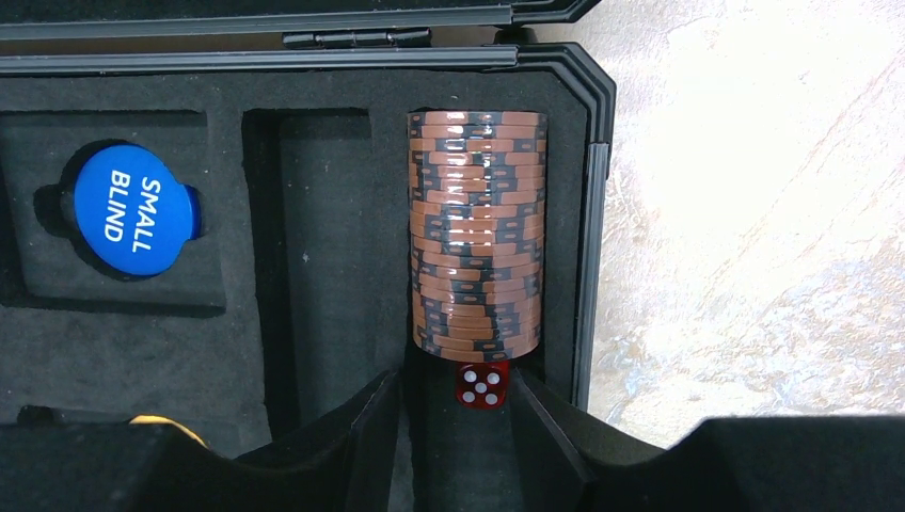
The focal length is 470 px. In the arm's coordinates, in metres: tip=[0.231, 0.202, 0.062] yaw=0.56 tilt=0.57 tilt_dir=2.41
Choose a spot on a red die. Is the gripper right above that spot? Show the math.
Red die: at (481, 378)
Going straight down, the gripper lands at: (457, 366)
Error right in the picture ≈ 0.007 m
Error up in the picture ≈ -0.003 m
Picture right, in the arm's axes = (cos(yaw), sin(yaw)) = (cos(0.56), sin(0.56)) = (0.847, 0.531)
Picture up, in the arm's axes = (-sin(yaw), cos(yaw)) = (-0.531, 0.847)
Move = error right * picture right + error up * picture up = 0.007 * (0.847, 0.531) + (-0.003) * (-0.531, 0.847) = (0.008, 0.001) m
Target = tip + move = (0.231, 0.202) + (0.008, 0.001) = (0.239, 0.203) m
Distance to move = sqrt(0.008^2 + 0.001^2) = 0.008 m
Lined up (within 0.02 m)? 0.008 < 0.02, so yes
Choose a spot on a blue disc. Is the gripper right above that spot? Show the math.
Blue disc: at (137, 207)
Going straight down, the gripper lands at: (457, 366)
Error right in the picture ≈ -0.121 m
Error up in the picture ≈ 0.051 m
Picture right, in the arm's axes = (cos(yaw), sin(yaw)) = (cos(0.56), sin(0.56)) = (0.847, 0.531)
Picture up, in the arm's axes = (-sin(yaw), cos(yaw)) = (-0.531, 0.847)
Move = error right * picture right + error up * picture up = -0.121 * (0.847, 0.531) + 0.051 * (-0.531, 0.847) = (-0.130, -0.021) m
Target = tip + move = (0.231, 0.202) + (-0.130, -0.021) = (0.101, 0.181) m
Distance to move = sqrt((-0.130)^2 + (-0.021)^2) = 0.132 m
Lined up (within 0.02 m)? 0.132 >= 0.02, so no
